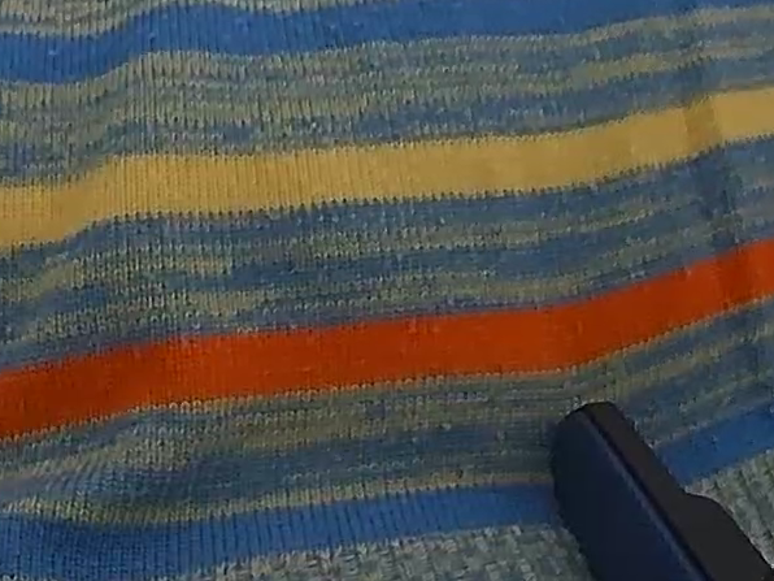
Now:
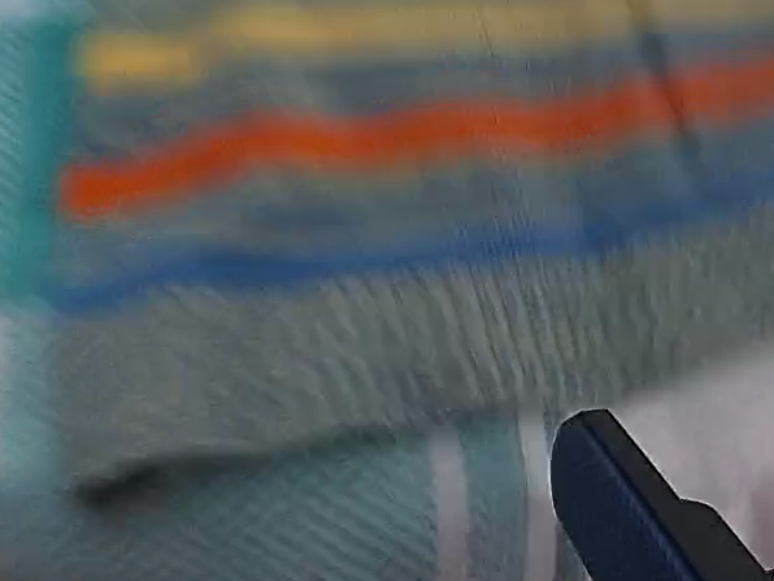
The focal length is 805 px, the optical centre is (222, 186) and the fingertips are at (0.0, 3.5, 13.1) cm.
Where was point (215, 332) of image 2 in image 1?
out of view
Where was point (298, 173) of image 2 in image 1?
[192, 377]
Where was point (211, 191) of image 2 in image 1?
[71, 419]
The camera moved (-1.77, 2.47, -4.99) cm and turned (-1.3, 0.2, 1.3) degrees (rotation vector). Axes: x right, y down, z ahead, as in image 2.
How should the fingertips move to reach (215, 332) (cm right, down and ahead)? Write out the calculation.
Match in image 1: out of view, so can't triangulate
Depth by eye ≈ 13.2 cm
Right of the camera = (x - centre x) · depth / focal length = (215 - 222) · 13.2 / 805 = -0.1 cm
Down from the camera = (y - centre y) · depth / focal length = (332 - 186) · 13.2 / 805 = 2.4 cm
Offset = (right, down, depth) - fingertips = (-0.1, 2.4, 13.2) - (0.0, 3.5, 13.1) = (-0.1, -1.1, 0.1) cm
Would closing now pinch that exact spot? yes
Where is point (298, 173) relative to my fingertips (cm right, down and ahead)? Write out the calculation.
Match in image 1: (192, 377)
Lens distortion: small
With the camera's turn undone = (192, 377) rotated by (1.3, -0.2, -1.3) degrees = (193, 358)
Shift in y = 358 - 173 = 185 px
Pixels from centre = 358 - 186 = 172 px
Depth = (focal length · move down - pixels from centre · move ahead) / shift = (805 · 2.47 - 172 · (-4.99)) / 185 = (1988.35 - (-858.28)) / 185 = 2846.63 / 185 = 15.4 cm
Right of the camera = (x - centre x) · depth / focal length = (298 - 222) · 15.4 / 805 = 1.5 cm
Down from the camera = (y - centre y) · depth / focal length = (173 - 186) · 15.4 / 805 = -0.2 cm
Offset = (right, down, depth) - fingertips = (1.5, -0.2, 15.4) - (0.0, 3.5, 13.1) = (1.5, -3.7, 2.3) cm
Would closing now pinch that exact spot? no
